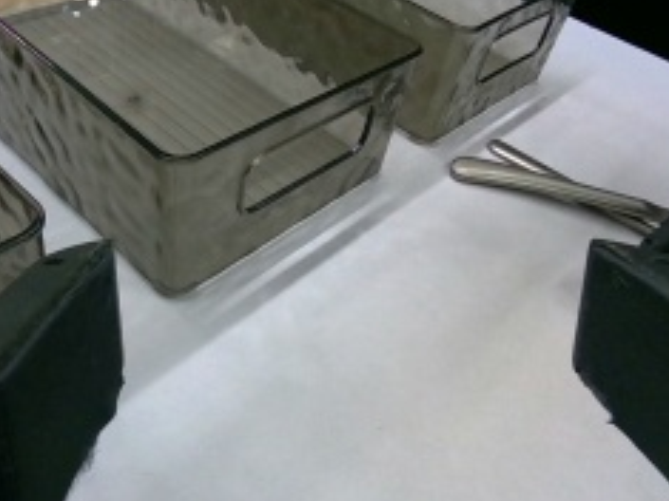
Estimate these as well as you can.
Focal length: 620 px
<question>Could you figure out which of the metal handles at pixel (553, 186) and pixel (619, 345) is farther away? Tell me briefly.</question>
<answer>Looks like the metal handles at pixel (553, 186).</answer>
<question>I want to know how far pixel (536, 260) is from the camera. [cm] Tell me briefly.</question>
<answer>Around 32.1 centimeters.</answer>
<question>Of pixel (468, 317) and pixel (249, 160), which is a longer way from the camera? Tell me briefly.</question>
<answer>Looks like pixel (468, 317).</answer>
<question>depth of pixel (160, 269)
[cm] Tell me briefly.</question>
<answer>24.8 centimeters from the camera.</answer>
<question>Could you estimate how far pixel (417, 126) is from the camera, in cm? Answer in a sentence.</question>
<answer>I'd estimate 37.0 centimeters.</answer>
